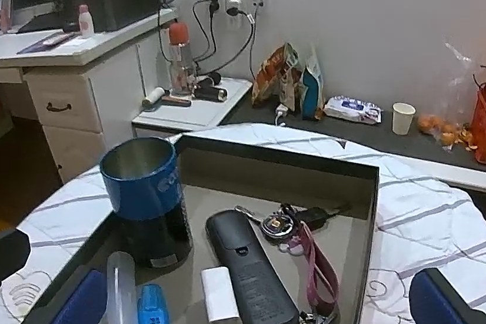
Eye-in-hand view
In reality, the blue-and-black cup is 2.3 inches wide.
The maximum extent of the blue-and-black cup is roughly 4.6 inches.
